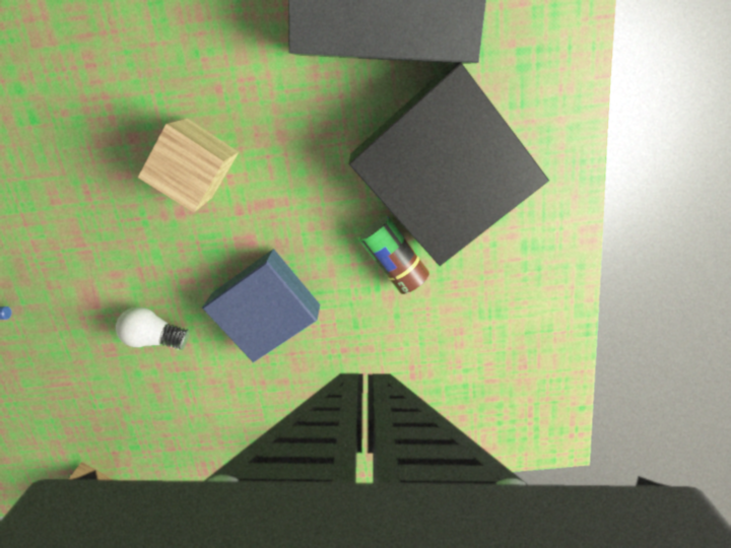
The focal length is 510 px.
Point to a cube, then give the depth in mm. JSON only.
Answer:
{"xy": [188, 163], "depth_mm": 307}

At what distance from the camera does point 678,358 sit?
1.12 m

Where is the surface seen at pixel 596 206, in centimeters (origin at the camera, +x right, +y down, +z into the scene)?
(16.2, -4.7, 35.5)

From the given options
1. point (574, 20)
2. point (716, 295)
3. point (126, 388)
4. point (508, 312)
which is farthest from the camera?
point (716, 295)

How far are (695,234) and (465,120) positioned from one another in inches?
36.97

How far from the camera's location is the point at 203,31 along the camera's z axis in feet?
1.03

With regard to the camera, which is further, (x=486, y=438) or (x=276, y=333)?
(x=486, y=438)

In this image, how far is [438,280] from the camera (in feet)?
1.24

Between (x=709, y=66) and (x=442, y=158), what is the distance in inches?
34.39

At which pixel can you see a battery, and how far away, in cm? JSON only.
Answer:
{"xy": [394, 256], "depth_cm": 34.2}

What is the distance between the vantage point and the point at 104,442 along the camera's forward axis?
433mm

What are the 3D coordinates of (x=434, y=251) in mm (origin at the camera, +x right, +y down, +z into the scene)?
(44, -14, 322)

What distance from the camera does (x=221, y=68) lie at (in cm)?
32.3

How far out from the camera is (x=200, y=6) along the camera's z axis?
1.017 feet

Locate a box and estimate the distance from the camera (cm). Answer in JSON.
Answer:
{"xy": [448, 164], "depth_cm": 30.2}

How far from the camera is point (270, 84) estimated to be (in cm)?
32.6

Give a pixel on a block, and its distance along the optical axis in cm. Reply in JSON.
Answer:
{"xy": [262, 306], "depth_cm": 35.3}

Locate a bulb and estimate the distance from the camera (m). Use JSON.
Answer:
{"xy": [148, 330], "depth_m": 0.365}

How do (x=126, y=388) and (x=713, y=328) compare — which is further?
(x=713, y=328)

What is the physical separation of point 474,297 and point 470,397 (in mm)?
89

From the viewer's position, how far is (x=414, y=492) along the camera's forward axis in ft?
0.17

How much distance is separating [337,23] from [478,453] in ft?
0.84
